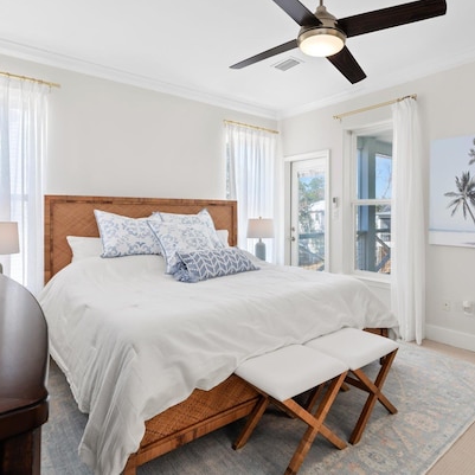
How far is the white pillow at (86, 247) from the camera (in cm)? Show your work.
Endpoints: (67, 244), (102, 244)
True span ≈ 30.8 cm
Span in pixels = 102 - 67 = 35 px
Focal length ≈ 360 px
Distance from the camera = focal length · true span / span in pixels = 360 · 30.8 / 35 = 316.8 cm
